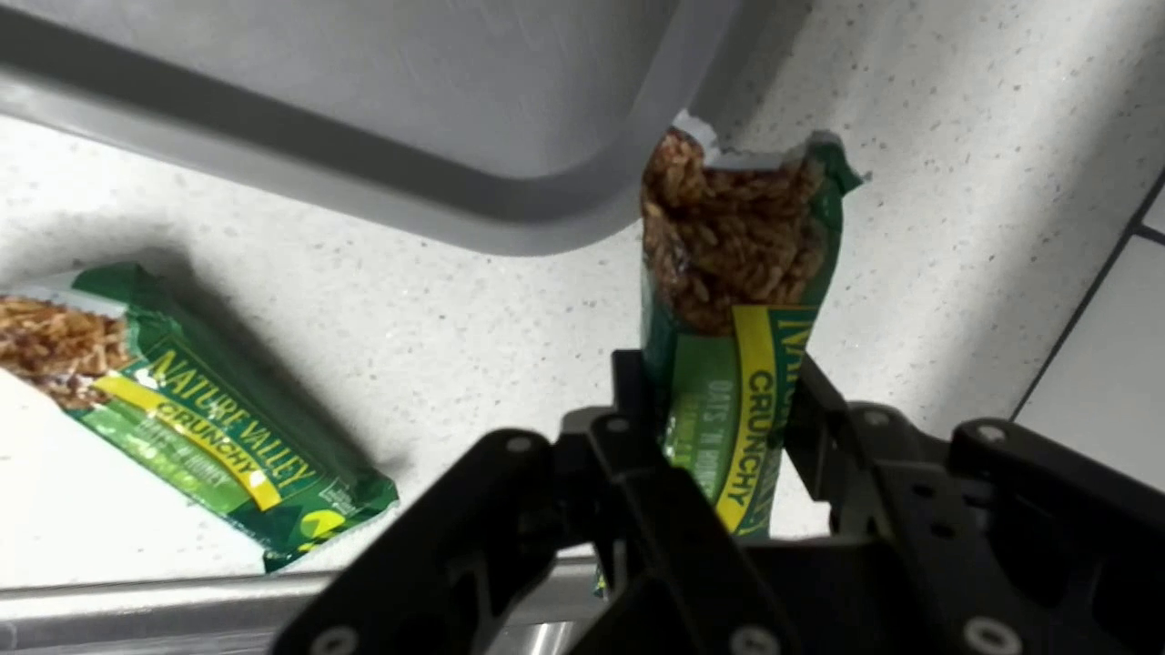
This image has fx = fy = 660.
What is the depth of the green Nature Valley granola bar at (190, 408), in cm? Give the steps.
Actual span ≈ 12.1 cm
Edge pixels: (25, 283), (349, 528)
Span in the image = √((349 - 25)² + (528 - 283)²) = 406 px
Depth = focal length × actual span / span in the image = 660 × 12.1 / 406 = 19.7 cm
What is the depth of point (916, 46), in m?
0.225
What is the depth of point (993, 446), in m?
0.118
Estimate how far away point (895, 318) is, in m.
0.287
